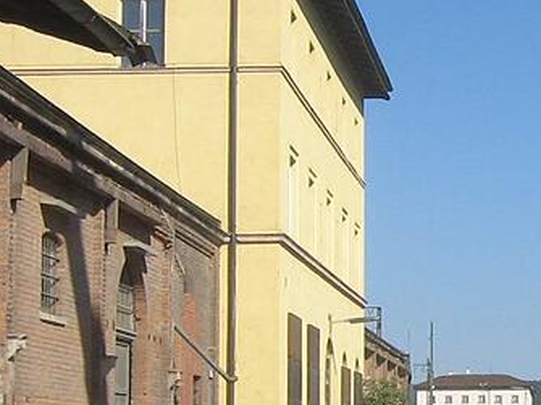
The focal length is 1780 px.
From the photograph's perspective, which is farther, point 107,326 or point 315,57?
point 315,57

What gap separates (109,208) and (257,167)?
10657 mm

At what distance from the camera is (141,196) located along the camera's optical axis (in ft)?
87.0

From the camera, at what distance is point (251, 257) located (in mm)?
34654

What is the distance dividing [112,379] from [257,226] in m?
10.6

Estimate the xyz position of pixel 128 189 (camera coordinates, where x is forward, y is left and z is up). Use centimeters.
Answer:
(2562, 204, 19)

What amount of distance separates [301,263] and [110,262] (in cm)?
1388

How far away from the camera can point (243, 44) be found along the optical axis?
3495 centimetres

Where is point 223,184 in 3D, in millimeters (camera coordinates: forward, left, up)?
(34856, 915, 348)

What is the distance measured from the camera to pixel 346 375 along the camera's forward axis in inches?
1859

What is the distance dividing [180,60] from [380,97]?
1856cm

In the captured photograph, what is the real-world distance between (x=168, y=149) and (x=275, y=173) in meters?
2.14

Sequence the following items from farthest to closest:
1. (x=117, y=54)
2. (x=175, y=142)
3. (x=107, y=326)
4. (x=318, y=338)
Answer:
(x=318, y=338)
(x=175, y=142)
(x=107, y=326)
(x=117, y=54)

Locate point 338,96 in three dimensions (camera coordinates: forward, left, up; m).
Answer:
(45.67, -1.74, 2.74)

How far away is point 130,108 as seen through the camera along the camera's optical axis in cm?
3518

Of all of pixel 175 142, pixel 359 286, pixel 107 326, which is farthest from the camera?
pixel 359 286

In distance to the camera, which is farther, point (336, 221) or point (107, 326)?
point (336, 221)

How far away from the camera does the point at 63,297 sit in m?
22.4

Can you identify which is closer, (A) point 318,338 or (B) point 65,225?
(B) point 65,225

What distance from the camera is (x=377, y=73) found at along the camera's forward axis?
49861 mm

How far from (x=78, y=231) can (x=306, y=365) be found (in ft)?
52.0

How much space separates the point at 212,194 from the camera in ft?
114

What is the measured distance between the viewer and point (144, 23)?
35.5 meters
